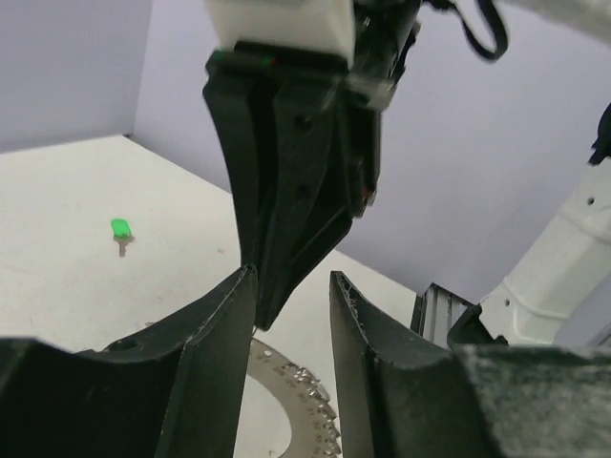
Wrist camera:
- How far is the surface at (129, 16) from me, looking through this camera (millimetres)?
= 705
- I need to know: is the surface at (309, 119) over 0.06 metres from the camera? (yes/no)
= yes
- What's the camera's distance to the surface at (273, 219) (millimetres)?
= 174
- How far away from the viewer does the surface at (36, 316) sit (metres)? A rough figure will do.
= 0.38
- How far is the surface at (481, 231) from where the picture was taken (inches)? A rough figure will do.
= 26
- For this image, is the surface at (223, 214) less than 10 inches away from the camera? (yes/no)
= no
